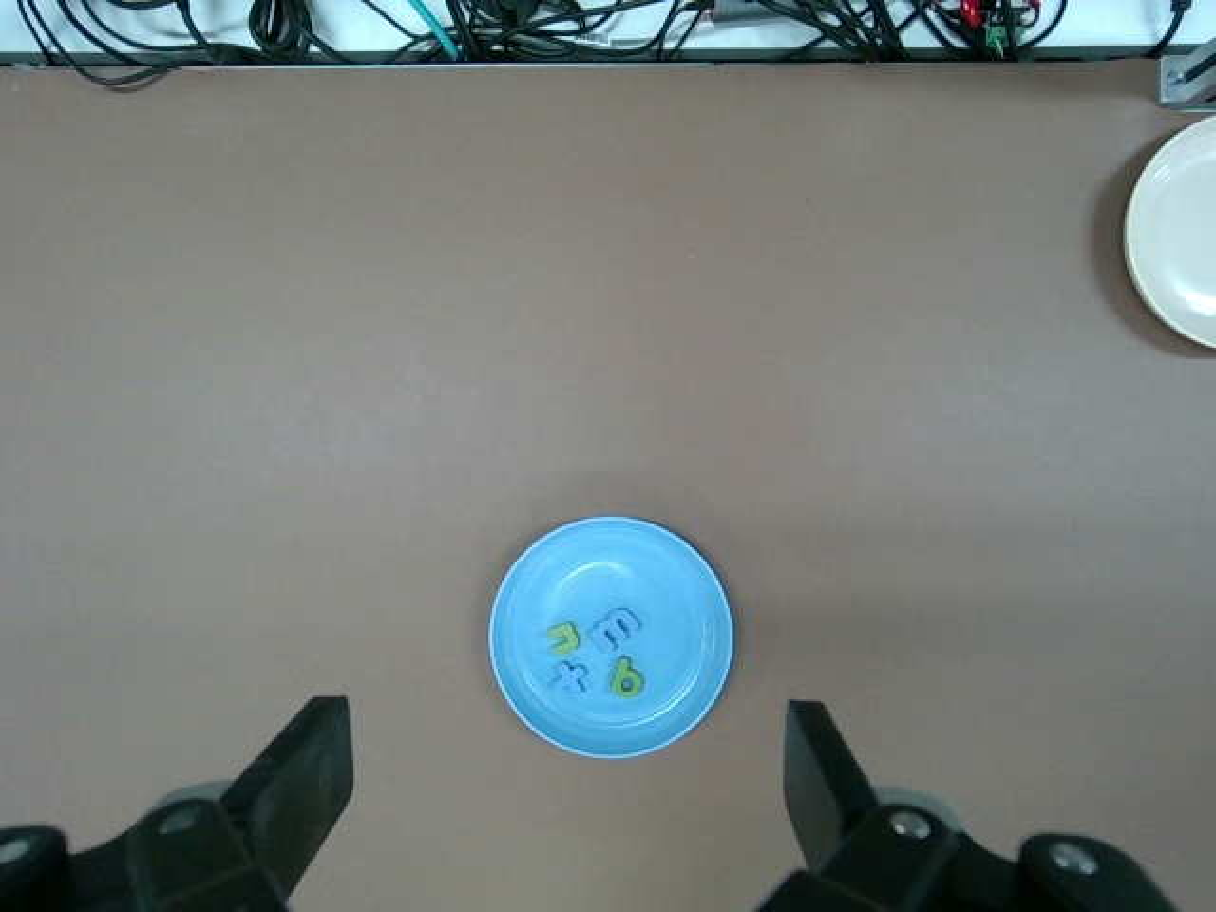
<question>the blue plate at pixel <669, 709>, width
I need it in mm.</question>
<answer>200mm</answer>
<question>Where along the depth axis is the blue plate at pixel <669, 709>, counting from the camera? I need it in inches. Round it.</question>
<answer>24in</answer>
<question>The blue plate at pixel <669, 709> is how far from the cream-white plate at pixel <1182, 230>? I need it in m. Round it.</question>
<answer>0.60m</answer>
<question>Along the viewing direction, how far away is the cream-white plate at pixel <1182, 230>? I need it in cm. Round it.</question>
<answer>62cm</answer>
